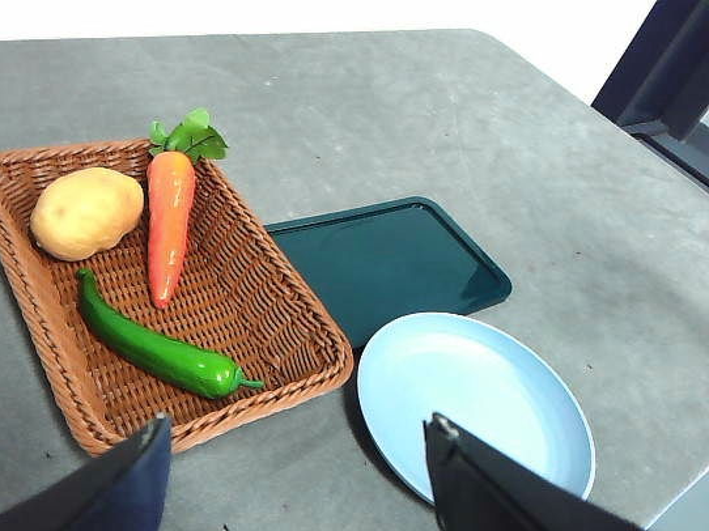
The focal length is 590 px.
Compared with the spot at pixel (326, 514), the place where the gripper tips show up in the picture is higher.
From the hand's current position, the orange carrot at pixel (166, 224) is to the left.
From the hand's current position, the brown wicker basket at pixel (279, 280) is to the left.
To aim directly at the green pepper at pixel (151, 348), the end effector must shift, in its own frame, down.
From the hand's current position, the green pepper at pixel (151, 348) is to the left.
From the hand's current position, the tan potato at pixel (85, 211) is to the left.
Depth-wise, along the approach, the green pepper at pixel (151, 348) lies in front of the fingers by 0.262 m.
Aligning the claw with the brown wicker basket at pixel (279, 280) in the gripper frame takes 0.016 m to the left and 0.064 m down.
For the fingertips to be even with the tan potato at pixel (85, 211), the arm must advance 0.331 m.
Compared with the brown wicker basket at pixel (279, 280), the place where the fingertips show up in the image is lower.
